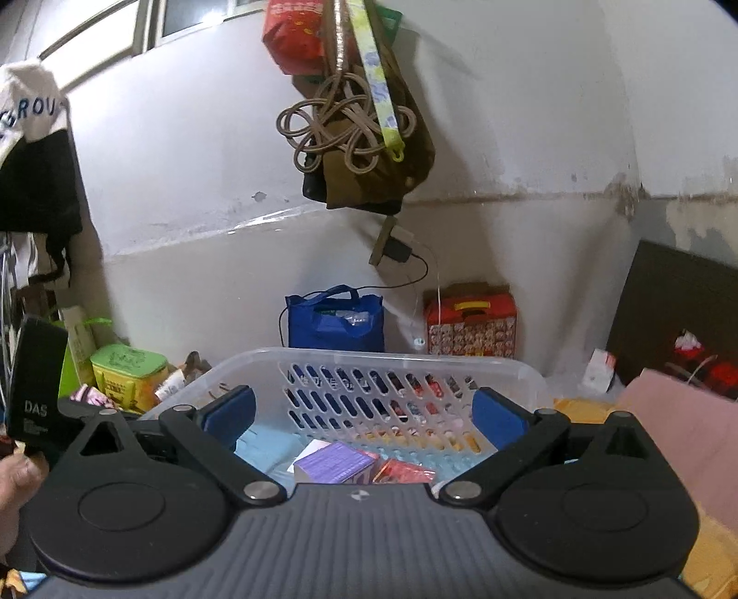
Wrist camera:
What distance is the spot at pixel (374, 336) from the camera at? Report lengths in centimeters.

Estimated at 82.3 centimeters.

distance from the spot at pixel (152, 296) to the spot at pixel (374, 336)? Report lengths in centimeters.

I'd say 71.5 centimeters.

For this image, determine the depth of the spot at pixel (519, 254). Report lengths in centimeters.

I'd say 89.5 centimeters.

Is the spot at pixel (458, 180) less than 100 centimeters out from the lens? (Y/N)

Y

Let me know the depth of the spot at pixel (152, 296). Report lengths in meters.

It's 0.946 meters away.

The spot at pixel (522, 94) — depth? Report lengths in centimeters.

75.9 centimeters.

